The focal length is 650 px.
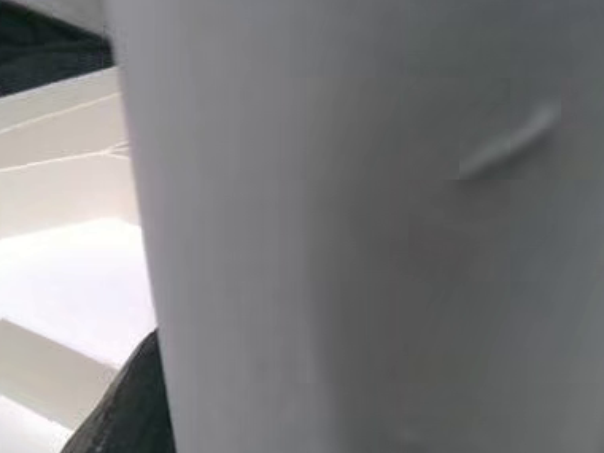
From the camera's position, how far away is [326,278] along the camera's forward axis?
57 mm

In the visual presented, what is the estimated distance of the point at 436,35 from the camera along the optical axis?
5.0cm

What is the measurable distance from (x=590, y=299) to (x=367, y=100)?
26 millimetres

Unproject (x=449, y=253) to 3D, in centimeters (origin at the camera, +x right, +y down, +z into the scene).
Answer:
(1.2, 0.2, 5.4)

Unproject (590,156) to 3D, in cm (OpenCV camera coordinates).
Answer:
(2.3, -0.6, 5.2)

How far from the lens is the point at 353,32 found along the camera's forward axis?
5.1 centimetres

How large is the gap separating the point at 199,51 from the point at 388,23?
0.69 inches

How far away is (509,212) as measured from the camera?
0.172 ft

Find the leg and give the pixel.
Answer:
(434, 274)

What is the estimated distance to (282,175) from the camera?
2.22 inches

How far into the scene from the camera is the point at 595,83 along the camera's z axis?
0.165 ft

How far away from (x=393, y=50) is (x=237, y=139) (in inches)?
0.62

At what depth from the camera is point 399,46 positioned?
0.166 feet

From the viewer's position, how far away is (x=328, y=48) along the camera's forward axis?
0.05 metres
